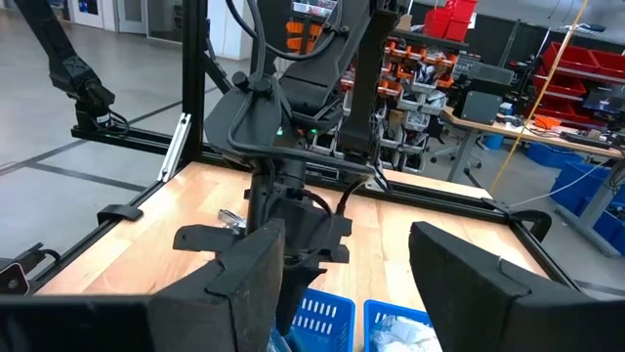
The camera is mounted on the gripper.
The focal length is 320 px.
- the blue basket at x=378, y=309 L/R: Right.
- the blue basket at x=378, y=309 depth from viewpoint: 0.346 m.
